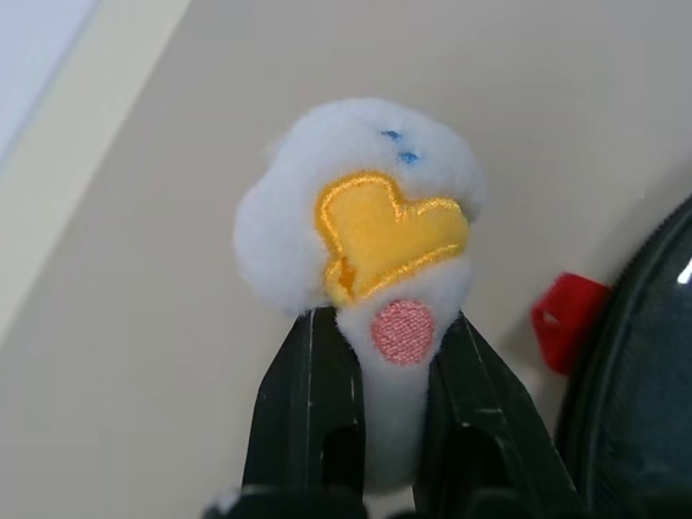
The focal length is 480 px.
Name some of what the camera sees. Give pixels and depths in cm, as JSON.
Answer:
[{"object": "white plush ball charm", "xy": [363, 197], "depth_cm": 7.7}]

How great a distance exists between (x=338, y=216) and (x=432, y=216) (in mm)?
15

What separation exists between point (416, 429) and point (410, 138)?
0.157 ft

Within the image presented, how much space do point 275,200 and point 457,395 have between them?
4.4 centimetres

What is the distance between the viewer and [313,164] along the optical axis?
81 mm

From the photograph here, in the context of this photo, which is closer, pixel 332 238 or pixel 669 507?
pixel 669 507

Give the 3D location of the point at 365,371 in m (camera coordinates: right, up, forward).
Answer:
(0.003, -0.016, 0.070)

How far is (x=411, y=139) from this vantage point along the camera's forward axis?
0.084 meters

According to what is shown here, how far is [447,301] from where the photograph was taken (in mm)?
73

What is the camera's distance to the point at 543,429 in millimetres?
66

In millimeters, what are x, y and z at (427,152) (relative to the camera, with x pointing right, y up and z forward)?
(14, 19, 83)

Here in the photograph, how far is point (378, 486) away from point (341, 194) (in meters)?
0.046

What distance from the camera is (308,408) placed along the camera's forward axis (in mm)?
62

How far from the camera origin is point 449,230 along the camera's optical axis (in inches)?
3.01

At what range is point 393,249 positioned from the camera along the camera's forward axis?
0.241ft

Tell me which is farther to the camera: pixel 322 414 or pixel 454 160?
pixel 454 160

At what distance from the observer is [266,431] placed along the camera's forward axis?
6.3 cm
